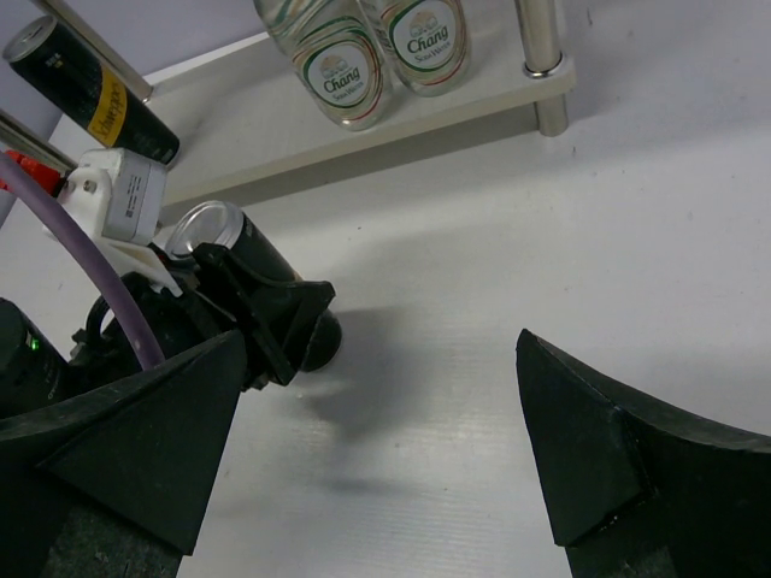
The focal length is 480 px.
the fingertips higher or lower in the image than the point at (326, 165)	lower
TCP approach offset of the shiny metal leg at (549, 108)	0.264m
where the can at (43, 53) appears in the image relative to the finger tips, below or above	above
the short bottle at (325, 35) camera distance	0.318m
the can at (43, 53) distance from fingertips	0.407m
